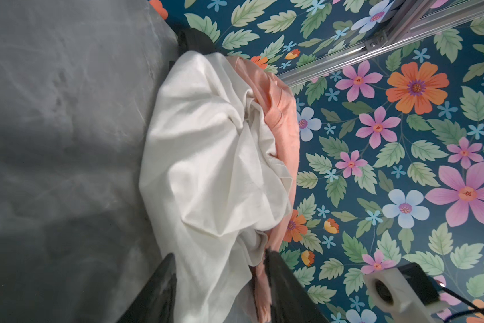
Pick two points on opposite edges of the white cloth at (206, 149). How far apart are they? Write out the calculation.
True size ≈ 23.8 cm
Edge pixels: (182, 55), (243, 286)
Size in the image = √((243 − 182)² + (286 − 55)²) = 239 px
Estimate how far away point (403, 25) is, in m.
0.385
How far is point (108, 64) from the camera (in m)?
0.121
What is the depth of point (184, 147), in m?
0.138
